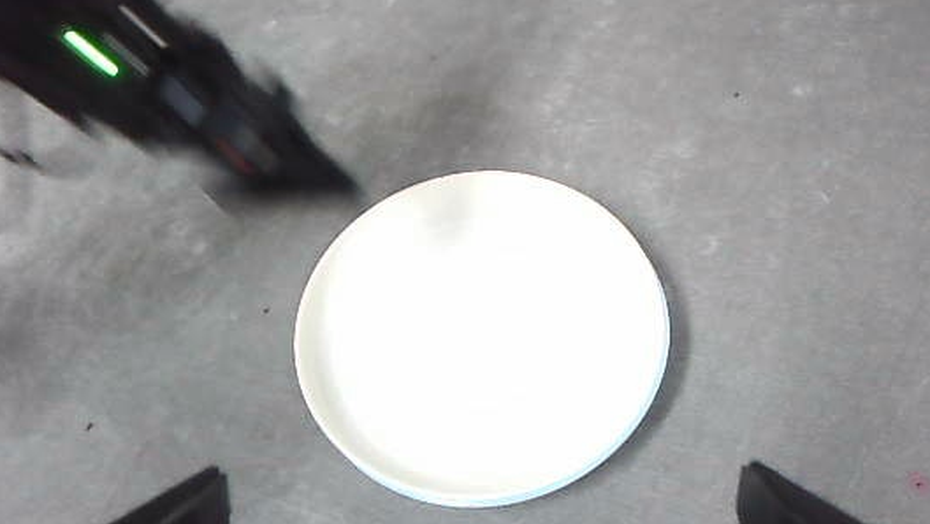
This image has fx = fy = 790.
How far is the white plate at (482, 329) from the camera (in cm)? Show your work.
True size ~ 20.1 cm
Opposite edges: (356, 465), (607, 213)
Size in the image = sqrt((607 - 356)**2 + (465 - 213)**2) = 356 px
Depth = focal length * true size / size in the image = 790 * 20.1 / 356 = 44.6 cm
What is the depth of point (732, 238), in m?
0.472
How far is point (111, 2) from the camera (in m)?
0.344
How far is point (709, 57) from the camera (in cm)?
55.7
